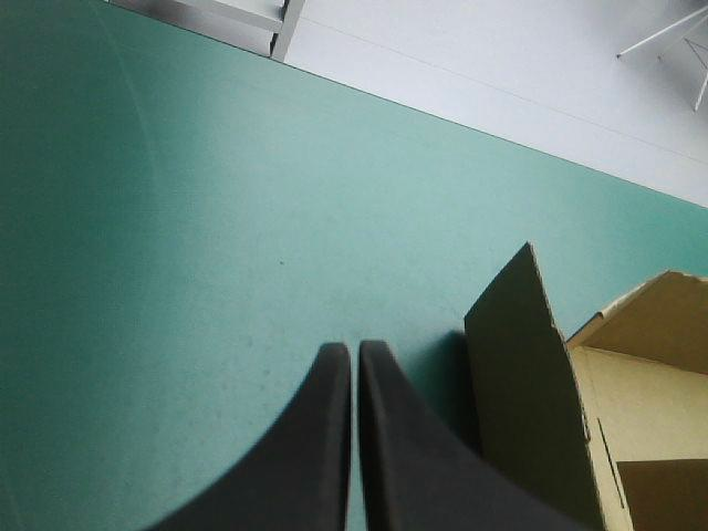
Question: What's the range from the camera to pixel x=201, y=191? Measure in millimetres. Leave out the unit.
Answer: 388

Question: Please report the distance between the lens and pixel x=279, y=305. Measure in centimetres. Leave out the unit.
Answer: 35.6

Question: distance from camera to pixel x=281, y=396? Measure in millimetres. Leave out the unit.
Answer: 318

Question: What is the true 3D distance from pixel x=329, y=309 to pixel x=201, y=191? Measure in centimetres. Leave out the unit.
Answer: 12.3

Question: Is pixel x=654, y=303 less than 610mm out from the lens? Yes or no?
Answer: yes

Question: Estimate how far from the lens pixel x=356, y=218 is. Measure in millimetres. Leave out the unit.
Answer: 437

